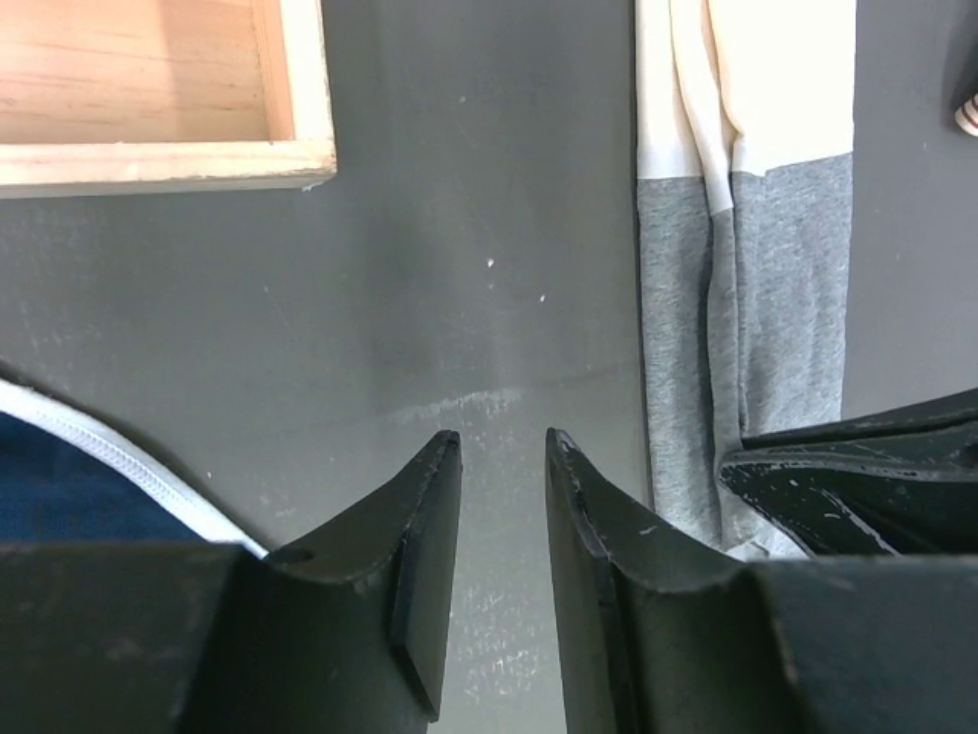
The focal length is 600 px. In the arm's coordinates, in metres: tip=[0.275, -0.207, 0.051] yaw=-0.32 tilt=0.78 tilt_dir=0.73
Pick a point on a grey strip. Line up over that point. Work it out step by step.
Grey strip: at (764, 306)
Where the gripper would land: (447, 407)
Error right in the picture ≈ 0.114 m
Error up in the picture ≈ 0.026 m
Picture right, in the arm's axes = (cos(yaw), sin(yaw)) = (cos(-0.32), sin(-0.32)) = (0.949, -0.315)
Picture up, in the arm's axes = (-sin(yaw), cos(yaw)) = (0.315, 0.949)
Move = error right * picture right + error up * picture up = 0.114 * (0.949, -0.315) + 0.026 * (0.315, 0.949) = (0.116, -0.011) m
Goal = tip + move = (0.275, -0.207) + (0.116, -0.011) = (0.391, -0.218) m
Length of the move = sqrt(0.116^2 + (-0.011)^2) = 0.117 m
Already lined up (within 0.02 m)? 0.117 >= 0.02, so no
